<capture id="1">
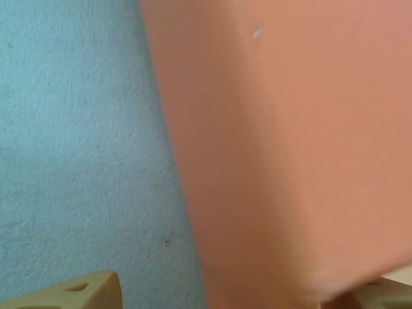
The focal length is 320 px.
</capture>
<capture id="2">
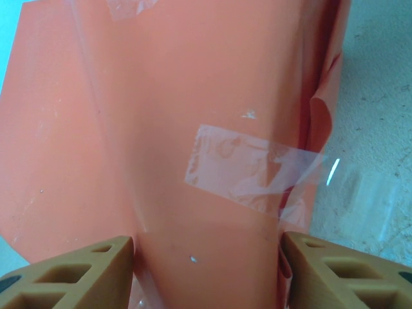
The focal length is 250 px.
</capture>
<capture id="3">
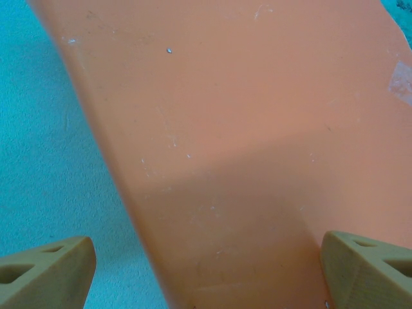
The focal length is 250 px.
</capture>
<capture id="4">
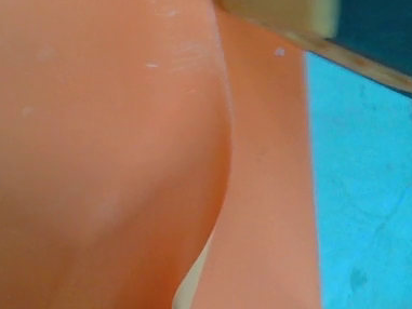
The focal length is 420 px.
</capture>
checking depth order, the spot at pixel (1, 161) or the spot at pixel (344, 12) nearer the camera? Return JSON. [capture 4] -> {"estimate": "spot at pixel (344, 12)"}
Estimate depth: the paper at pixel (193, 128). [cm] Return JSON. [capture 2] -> {"estimate_cm": 8.2}
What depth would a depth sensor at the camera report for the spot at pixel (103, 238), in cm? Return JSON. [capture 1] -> {"estimate_cm": 11.0}
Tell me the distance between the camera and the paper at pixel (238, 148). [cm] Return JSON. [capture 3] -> {"estimate_cm": 9.7}
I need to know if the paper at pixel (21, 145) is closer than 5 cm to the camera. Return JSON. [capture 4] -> {"estimate": false}
